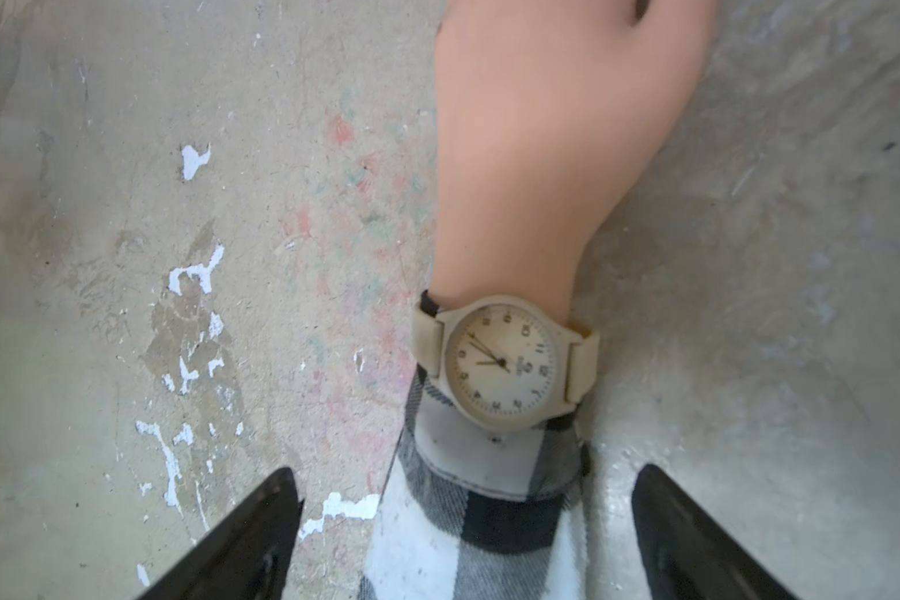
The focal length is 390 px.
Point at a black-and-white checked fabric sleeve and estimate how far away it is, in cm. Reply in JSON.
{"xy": [478, 529], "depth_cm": 10.6}
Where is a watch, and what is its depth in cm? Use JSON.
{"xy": [509, 363], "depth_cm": 10.1}
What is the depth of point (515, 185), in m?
0.109
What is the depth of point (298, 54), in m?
0.205
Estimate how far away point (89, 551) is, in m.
0.312
